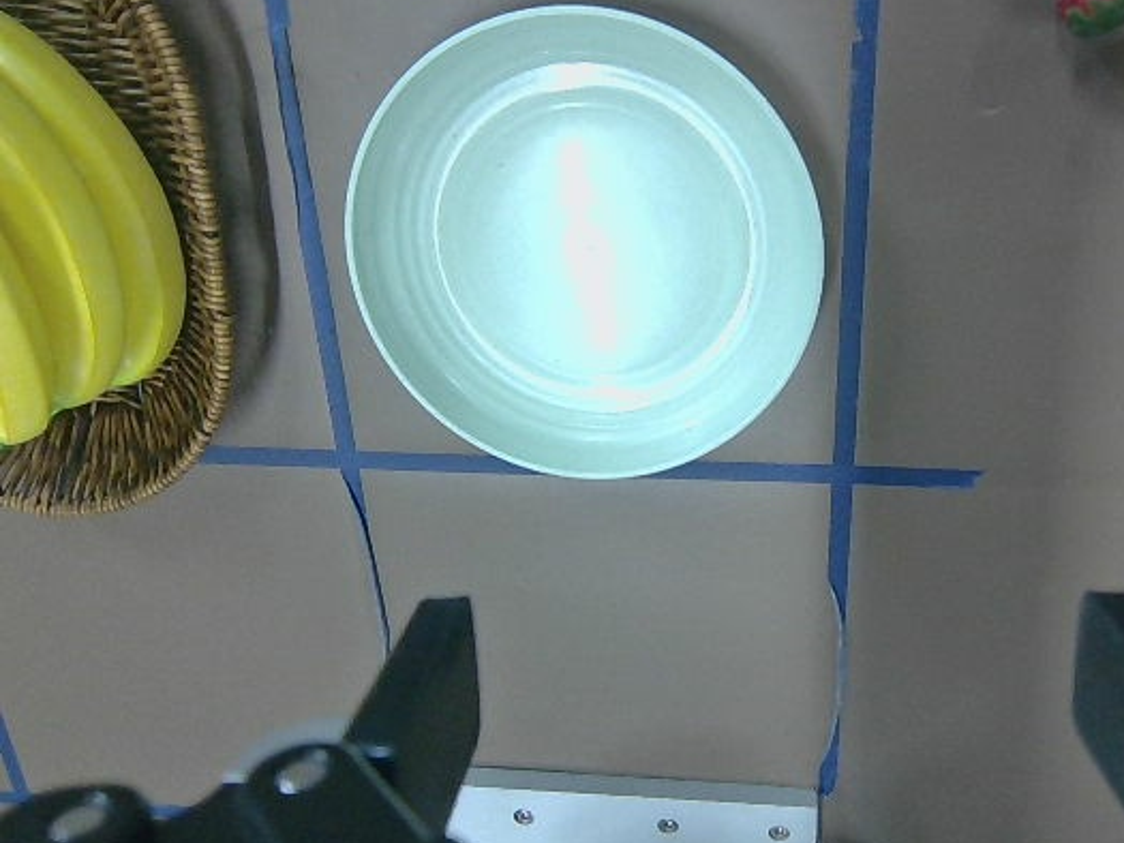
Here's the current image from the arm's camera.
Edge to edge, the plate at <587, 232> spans 0.19 m.
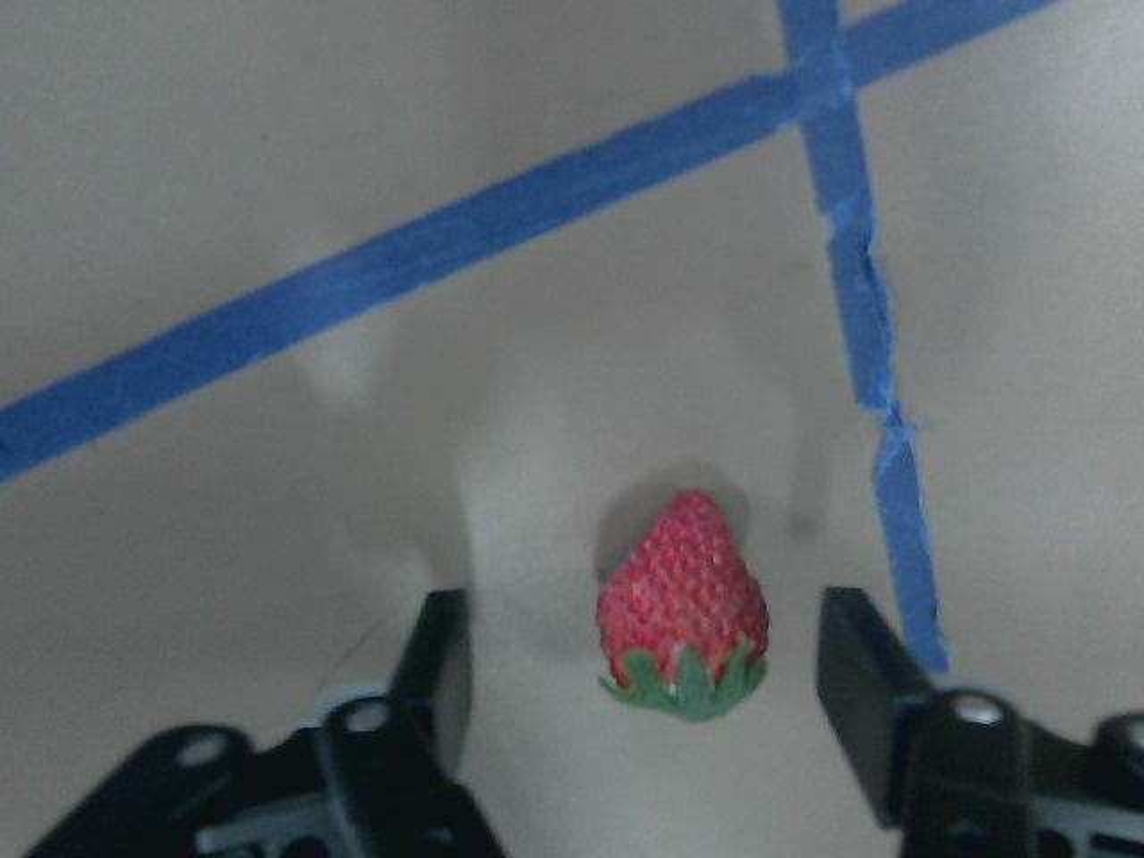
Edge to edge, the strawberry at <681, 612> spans 0.03 m.
